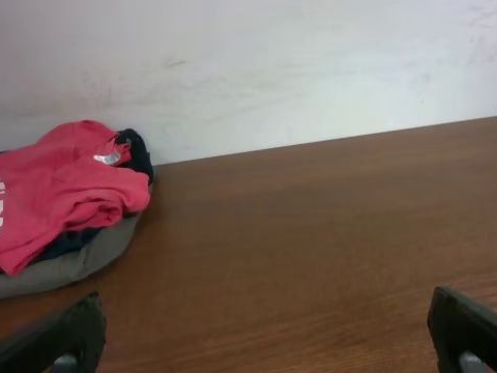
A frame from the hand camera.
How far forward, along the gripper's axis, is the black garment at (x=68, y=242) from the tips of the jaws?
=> roughly 8.5 inches
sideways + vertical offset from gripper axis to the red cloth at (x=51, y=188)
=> left by 10.4 inches, then down by 4.2 inches
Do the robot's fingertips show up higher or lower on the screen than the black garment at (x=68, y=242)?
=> lower
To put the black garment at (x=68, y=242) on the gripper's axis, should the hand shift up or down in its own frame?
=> down
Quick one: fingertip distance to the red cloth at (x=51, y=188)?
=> roughly 16.0 inches
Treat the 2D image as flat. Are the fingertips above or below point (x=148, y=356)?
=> above
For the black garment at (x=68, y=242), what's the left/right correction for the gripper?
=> left by 8.3 inches
